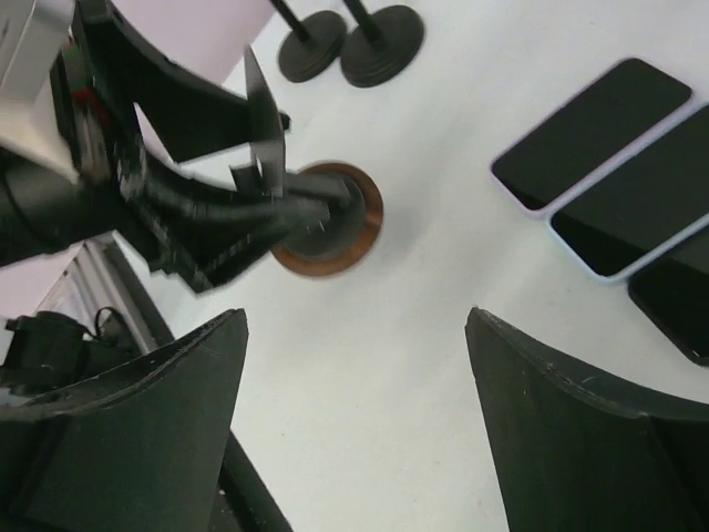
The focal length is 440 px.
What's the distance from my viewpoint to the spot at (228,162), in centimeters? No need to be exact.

62

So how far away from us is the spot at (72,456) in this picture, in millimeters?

61

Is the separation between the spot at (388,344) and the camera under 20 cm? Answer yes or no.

No

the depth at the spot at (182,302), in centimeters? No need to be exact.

56

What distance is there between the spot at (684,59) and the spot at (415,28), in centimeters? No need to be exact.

27

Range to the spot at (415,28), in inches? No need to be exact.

20

